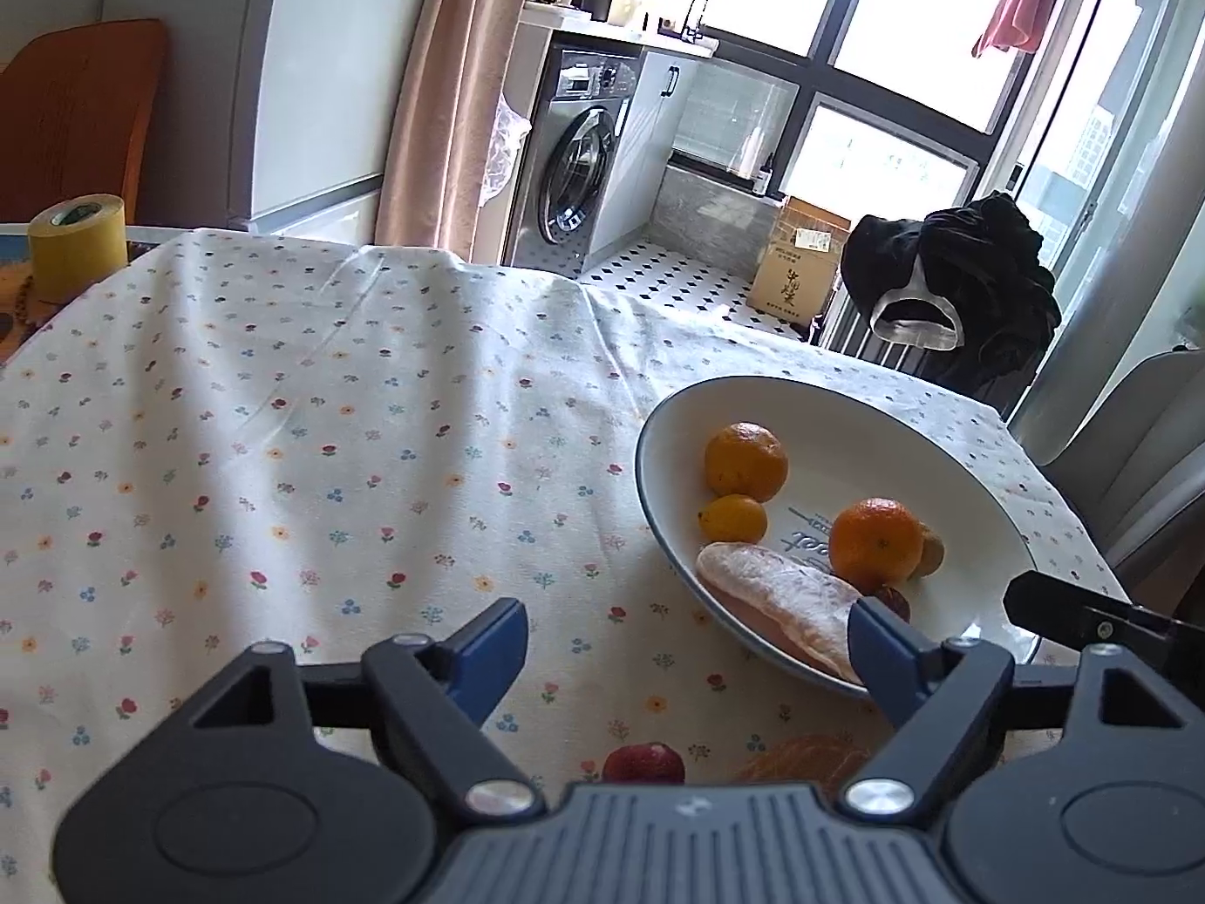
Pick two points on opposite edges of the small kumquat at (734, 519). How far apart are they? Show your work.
True span ~ 3.0 cm
Endpoints: (697, 519), (767, 519)
Span in the image = 767 - 697 = 70 px
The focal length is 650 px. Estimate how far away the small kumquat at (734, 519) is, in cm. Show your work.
Distance from the camera = focal length * true span / span in the image = 650 * 3.0 / 70 = 27.9 cm
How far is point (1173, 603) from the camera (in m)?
1.061
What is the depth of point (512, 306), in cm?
40.8
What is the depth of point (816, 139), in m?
2.537
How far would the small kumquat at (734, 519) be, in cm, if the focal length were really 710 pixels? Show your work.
Distance from the camera = focal length * true span / span in the image = 710 * 3.0 / 70 = 30.4 cm
